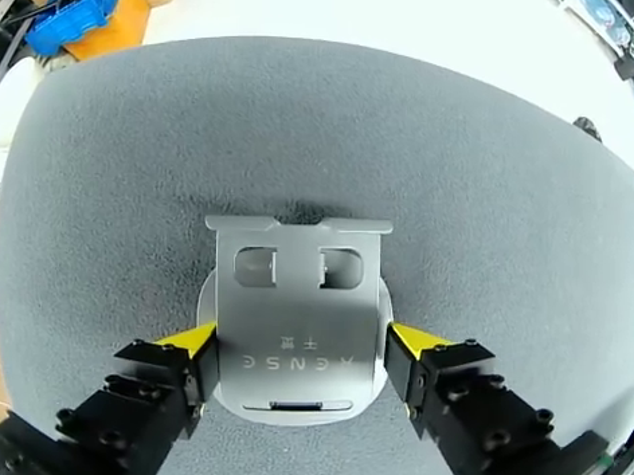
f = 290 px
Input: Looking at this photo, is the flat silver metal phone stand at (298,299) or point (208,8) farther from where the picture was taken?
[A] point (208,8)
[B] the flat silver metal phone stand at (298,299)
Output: [A] point (208,8)
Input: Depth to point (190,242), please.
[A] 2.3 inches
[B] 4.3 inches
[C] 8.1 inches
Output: [B] 4.3 inches
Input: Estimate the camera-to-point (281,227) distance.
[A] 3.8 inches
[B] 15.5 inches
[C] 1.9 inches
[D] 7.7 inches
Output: [A] 3.8 inches
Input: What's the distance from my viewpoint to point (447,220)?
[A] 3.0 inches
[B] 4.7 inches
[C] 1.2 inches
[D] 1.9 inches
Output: [B] 4.7 inches
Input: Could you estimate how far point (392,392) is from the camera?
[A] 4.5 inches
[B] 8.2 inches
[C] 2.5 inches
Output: [A] 4.5 inches
